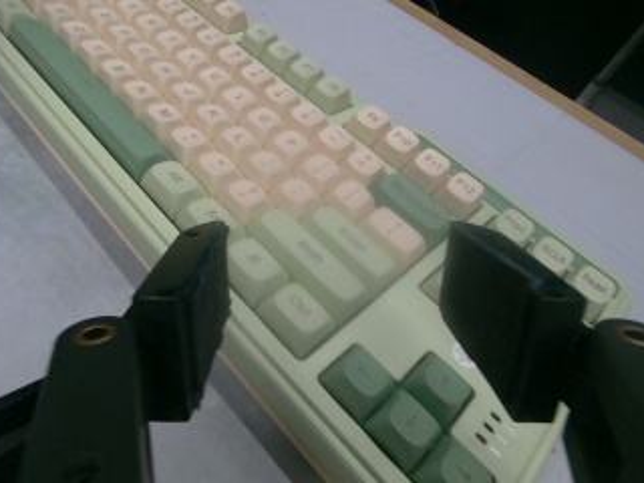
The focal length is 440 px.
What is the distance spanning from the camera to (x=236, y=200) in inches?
6.49

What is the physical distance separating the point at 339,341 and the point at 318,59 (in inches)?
9.69

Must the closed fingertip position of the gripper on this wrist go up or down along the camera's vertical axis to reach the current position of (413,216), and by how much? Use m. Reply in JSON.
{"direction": "up", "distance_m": 0.019}

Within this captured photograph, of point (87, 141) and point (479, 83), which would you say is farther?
point (479, 83)

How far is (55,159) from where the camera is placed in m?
0.189

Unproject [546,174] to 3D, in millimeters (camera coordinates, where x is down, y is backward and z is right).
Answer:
(-47, -311, 156)

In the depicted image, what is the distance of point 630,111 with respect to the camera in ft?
4.587

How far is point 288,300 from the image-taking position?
0.471ft

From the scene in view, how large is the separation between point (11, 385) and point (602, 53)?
171.3cm

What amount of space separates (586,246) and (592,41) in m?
1.470

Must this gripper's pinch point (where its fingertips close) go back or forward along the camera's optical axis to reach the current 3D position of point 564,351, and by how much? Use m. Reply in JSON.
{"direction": "back", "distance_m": 0.036}

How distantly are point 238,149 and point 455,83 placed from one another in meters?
0.251

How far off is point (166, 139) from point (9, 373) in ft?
0.337

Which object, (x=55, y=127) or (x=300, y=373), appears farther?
(x=55, y=127)

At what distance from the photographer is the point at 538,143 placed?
336 millimetres

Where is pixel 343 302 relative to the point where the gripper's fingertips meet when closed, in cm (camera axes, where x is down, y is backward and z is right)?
(1.2, -3.6, 0.4)

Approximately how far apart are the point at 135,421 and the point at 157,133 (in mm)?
153

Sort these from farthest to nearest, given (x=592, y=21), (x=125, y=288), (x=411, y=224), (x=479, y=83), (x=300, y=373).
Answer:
1. (x=592, y=21)
2. (x=479, y=83)
3. (x=411, y=224)
4. (x=125, y=288)
5. (x=300, y=373)

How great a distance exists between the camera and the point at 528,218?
0.212 metres

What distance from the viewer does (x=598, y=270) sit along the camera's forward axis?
0.656 feet

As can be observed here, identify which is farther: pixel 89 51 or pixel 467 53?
pixel 467 53

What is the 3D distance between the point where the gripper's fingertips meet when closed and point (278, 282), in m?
0.042

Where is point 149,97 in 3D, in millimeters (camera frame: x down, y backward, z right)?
(-64, -190, -77)

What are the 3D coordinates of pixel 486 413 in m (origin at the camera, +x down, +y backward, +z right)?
(0.056, -0.144, 0.053)

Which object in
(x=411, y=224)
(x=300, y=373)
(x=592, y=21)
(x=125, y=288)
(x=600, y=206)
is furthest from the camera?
(x=592, y=21)

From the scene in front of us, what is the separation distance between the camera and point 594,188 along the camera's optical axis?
12.45 inches

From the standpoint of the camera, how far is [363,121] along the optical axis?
214mm
